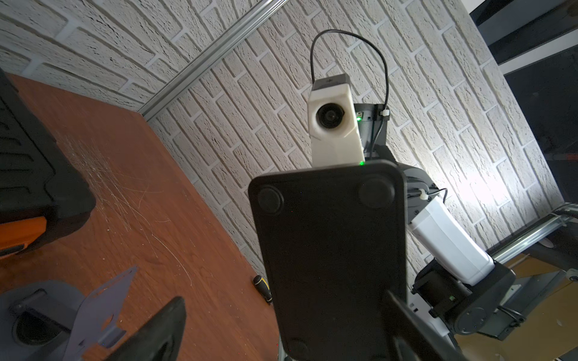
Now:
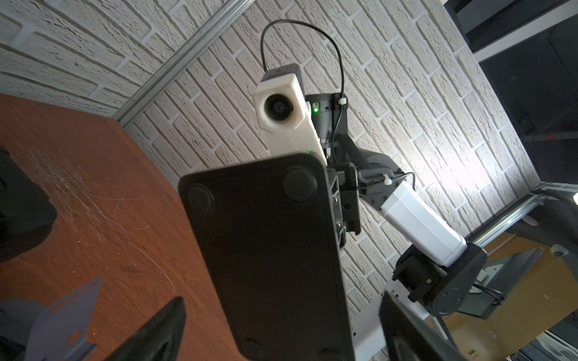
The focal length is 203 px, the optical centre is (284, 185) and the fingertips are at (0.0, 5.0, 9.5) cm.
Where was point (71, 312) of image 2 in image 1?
[109, 297]
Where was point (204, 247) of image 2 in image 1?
[266, 247]
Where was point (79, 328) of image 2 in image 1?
[112, 314]
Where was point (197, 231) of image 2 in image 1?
[262, 231]
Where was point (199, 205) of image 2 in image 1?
[268, 206]
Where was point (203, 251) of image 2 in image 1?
[263, 251]
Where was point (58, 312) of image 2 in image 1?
[100, 296]
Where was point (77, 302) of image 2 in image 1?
[115, 288]
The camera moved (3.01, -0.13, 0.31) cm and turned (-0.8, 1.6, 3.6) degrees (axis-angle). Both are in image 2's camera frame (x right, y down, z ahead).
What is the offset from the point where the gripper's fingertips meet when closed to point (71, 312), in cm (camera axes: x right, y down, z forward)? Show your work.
Same point in image 1: (109, 297)
Lens distortion: small
With the camera's turn undone = (109, 297) rotated by (0.8, -1.6, -3.6) degrees = (108, 307)
Shift in x = 108 − 71 = 37 px
Pixels from centre = 108 − 284 = -176 px
Depth = (focal length × move right − pixels from centre × move ahead) ÷ shift = (203 × 3.01 − (-176) × 0.31) ÷ 37 = (611.03 − (-54.56)) ÷ 37 = 665.59 ÷ 37 = 18.0 cm
Right of the camera ≈ -19.0 cm
Down from the camera ≈ 10.5 cm
Offset = (right, down, depth) − fingertips = (-19.0, 10.5, 18.0) − (0.0, 5.0, 9.5) = (-19.0, 5.5, 8.5) cm
Between the fingers? no
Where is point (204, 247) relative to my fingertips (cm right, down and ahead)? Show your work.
Same point in image 1: (266, 247)
Lens distortion: small
With the camera's turn undone = (266, 247) rotated by (0.8, -1.6, -3.6) degrees = (264, 245)
Shift in x = 264 − 204 = 60 px
Pixels from centre = 264 − 284 = -20 px
Depth = (focal length × move right − pixels from centre × move ahead) ÷ shift = (203 × 3.01 − (-20) × 0.31) ÷ 60 = (611.03 − (-6.2)) ÷ 60 = 617.23 ÷ 60 = 10.3 cm
Right of the camera ≈ -4.0 cm
Down from the camera ≈ 2.9 cm
Offset = (right, down, depth) − fingertips = (-4.0, 2.9, 10.3) − (0.0, 5.0, 9.5) = (-4.0, -2.1, 0.8) cm
Between the fingers? no
